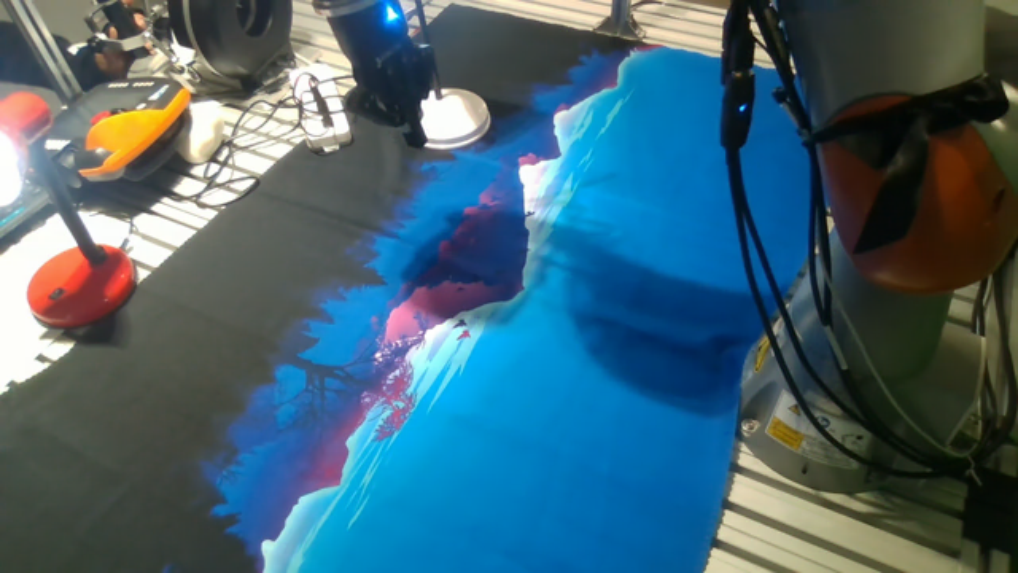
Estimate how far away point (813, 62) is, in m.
0.501
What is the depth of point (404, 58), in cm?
76.9
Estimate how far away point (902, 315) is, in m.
0.530
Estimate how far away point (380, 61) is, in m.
0.755
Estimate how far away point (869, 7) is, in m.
0.457
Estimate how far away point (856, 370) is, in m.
0.657
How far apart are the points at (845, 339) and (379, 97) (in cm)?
52.9
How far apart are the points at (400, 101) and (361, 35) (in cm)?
8.5
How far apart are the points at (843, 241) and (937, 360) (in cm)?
20.9
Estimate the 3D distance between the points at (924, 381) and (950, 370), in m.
0.029
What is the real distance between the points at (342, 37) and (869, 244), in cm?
51.8
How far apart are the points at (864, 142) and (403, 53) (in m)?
0.471
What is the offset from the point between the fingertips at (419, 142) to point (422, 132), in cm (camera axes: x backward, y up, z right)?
1.0, 0.9, 0.5
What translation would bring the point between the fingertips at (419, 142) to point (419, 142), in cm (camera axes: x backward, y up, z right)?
1.5, -0.3, 0.2
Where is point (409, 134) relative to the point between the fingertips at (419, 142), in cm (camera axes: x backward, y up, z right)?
2.4, 0.4, -0.8
